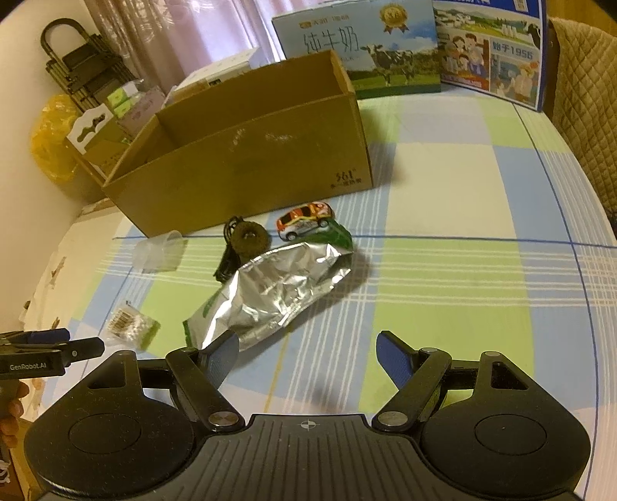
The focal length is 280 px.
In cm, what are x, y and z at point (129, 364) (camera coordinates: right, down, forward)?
(-5.5, 3.0, 7.3)

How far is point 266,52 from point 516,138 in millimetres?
1311

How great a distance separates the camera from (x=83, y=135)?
1.01 meters

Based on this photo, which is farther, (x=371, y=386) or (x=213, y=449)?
(x=371, y=386)

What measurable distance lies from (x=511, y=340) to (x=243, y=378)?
23.8 cm

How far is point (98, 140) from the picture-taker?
93.1 centimetres

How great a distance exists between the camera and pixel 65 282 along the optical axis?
963 mm

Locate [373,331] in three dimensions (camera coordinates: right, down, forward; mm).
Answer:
(56, 55, 238)

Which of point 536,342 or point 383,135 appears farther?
point 383,135

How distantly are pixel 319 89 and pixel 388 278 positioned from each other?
1.099ft

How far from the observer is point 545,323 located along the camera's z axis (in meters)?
0.19

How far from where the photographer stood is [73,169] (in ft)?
3.54

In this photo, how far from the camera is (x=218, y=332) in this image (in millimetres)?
235

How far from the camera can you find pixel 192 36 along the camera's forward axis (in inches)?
43.12

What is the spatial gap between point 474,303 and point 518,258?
0.07 meters

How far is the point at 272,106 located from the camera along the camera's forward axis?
43.1 centimetres

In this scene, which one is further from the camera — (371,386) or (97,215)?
(97,215)
